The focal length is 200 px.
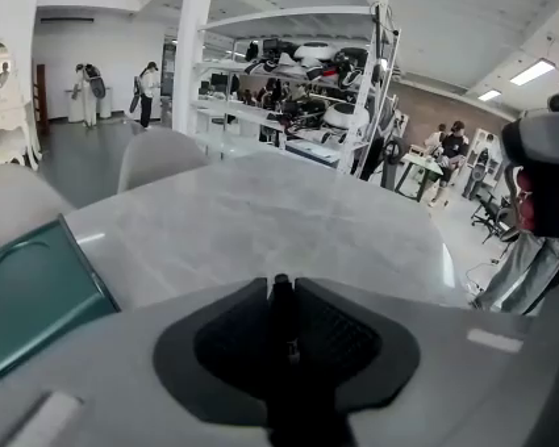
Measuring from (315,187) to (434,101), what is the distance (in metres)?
6.508

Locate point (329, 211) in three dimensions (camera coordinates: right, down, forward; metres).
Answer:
(0.120, -0.028, 0.472)

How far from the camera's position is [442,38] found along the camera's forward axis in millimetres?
1836

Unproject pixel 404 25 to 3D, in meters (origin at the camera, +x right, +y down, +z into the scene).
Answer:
(2.146, -3.187, 1.939)

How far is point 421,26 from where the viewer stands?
5.820 feet

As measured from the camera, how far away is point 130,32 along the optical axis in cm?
268.9

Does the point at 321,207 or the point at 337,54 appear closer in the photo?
the point at 321,207

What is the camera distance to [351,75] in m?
0.922

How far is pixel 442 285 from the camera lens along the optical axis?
31.0cm

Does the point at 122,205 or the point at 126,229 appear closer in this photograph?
the point at 126,229

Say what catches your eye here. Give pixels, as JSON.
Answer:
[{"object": "pen holder", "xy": [316, 429]}, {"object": "thin black marker", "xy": [282, 313]}]

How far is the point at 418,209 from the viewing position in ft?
1.829

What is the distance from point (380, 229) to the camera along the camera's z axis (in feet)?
1.437

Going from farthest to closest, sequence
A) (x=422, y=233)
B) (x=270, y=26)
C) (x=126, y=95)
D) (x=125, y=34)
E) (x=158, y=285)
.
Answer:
(x=126, y=95)
(x=125, y=34)
(x=270, y=26)
(x=422, y=233)
(x=158, y=285)

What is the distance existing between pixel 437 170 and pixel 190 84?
12.357 feet

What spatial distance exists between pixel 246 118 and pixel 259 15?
91.4cm

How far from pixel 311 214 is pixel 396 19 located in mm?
3898

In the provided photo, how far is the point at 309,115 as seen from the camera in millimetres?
1348
